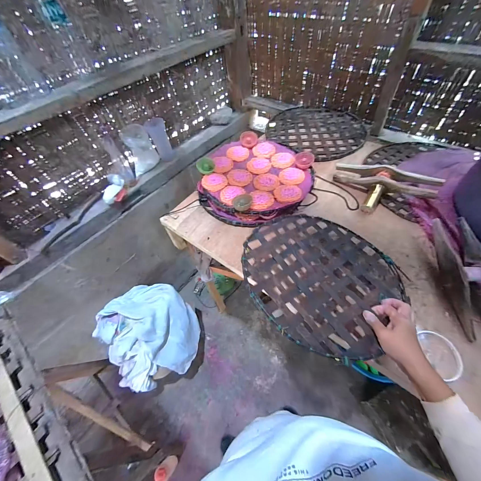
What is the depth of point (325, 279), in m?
0.483
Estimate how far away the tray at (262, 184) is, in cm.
73.2
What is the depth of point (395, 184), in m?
0.608
